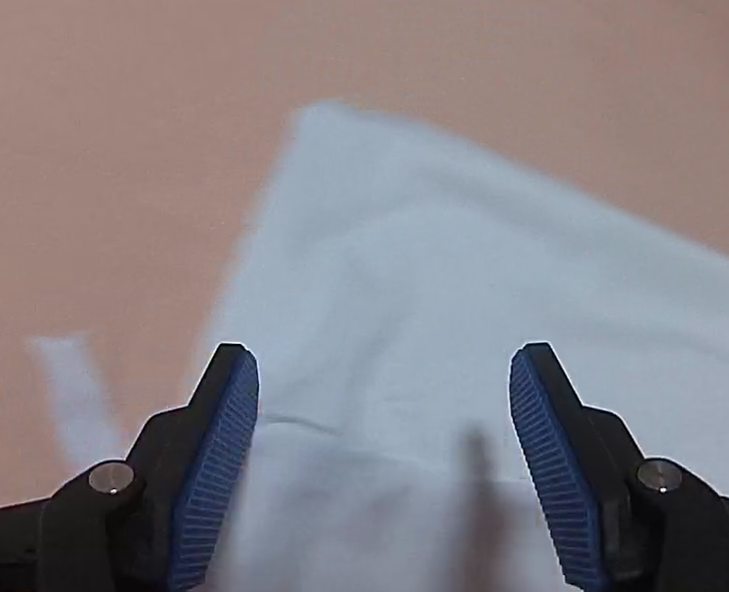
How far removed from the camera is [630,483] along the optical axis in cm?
8.2

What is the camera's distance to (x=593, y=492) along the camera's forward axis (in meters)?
0.083

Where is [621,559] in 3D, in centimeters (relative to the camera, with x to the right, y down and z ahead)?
(3.4, 3.7, 7.2)

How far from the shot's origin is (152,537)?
0.076 m

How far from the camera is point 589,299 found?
0.220 metres

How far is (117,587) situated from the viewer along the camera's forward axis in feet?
0.211

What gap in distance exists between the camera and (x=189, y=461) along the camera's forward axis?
90 millimetres

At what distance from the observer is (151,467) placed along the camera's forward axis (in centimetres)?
8.7

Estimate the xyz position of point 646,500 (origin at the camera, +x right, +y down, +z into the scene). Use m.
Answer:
(0.039, 0.030, 0.078)

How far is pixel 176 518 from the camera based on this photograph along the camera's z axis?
0.261 ft

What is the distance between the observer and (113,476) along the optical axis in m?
0.082
